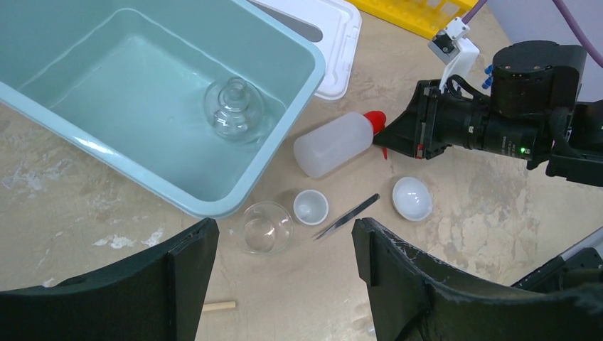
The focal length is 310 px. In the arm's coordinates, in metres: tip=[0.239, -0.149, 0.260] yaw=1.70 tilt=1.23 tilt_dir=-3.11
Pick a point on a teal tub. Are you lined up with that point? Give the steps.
Teal tub: pixel (301, 99)
Where the gripper would land if lowered straight down: (245, 268)
Error right in the image ≈ 0.030 m
Error up in the image ≈ 0.144 m
Image right, in the arm's axes = (cos(yaw), sin(yaw)) = (cos(1.70), sin(1.70)) = (-0.129, 0.992)
Image up, in the arm's axes = (-sin(yaw), cos(yaw)) = (-0.992, -0.129)
Move = error right × image right + error up × image up = 0.030 × (-0.129, 0.992) + 0.144 × (-0.992, -0.129) = (-0.147, 0.011) m
New position = tip + move = (0.239, -0.149) + (-0.147, 0.011) = (0.092, -0.138) m
Distance to move = √((-0.147)² + 0.011²) = 0.147 m
Lined up (within 0.02 m)? 0.147 ≥ 0.02, so no
